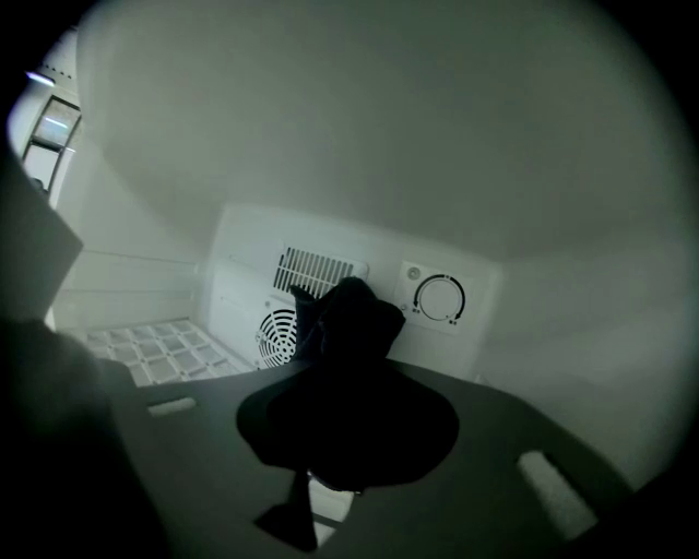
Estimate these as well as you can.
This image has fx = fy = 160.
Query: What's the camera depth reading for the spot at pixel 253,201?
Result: 16.2 cm
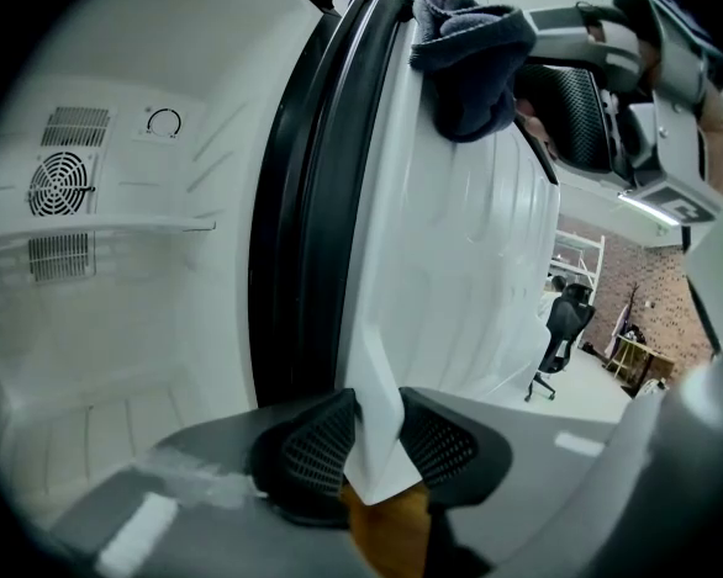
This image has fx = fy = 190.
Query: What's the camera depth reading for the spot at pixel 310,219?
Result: 8.3 cm
